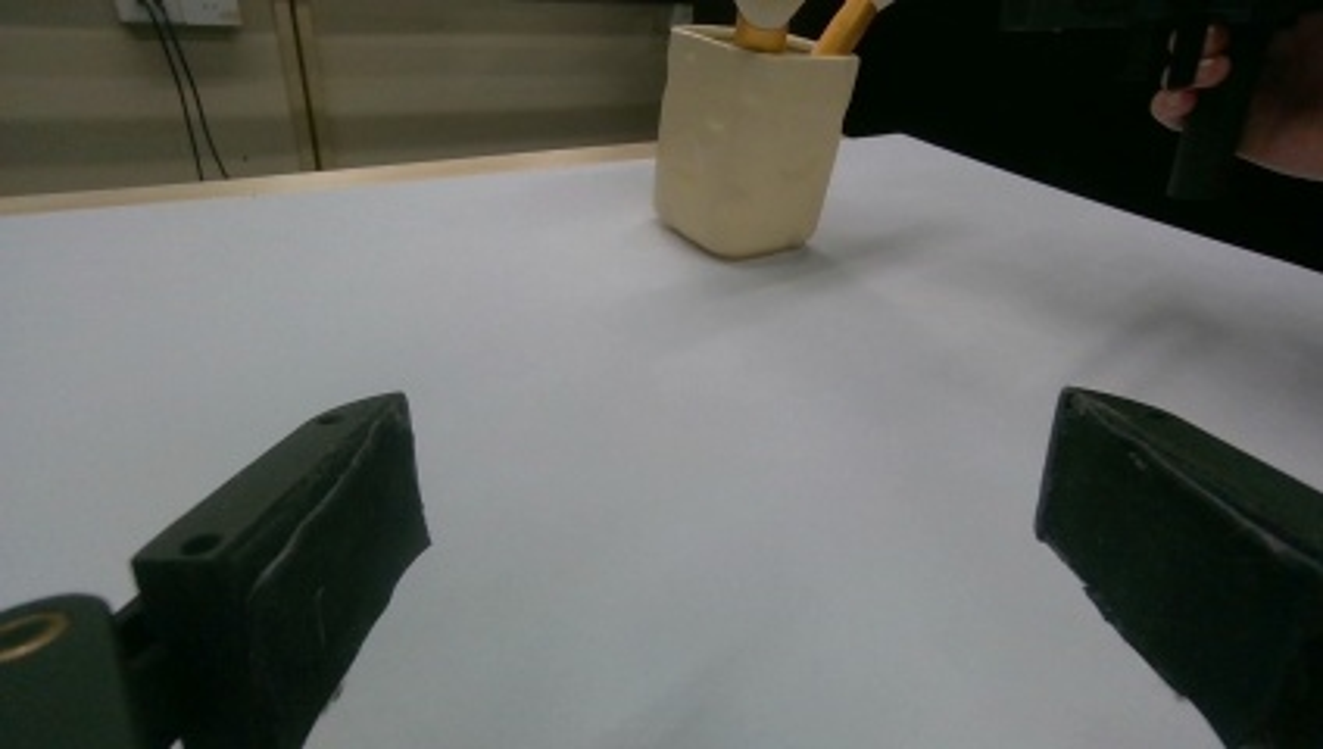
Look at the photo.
The z-distance from the camera to the cup at x=750, y=148 is 0.341m.
The width across the cup at x=750, y=148 works out to 0.096m.
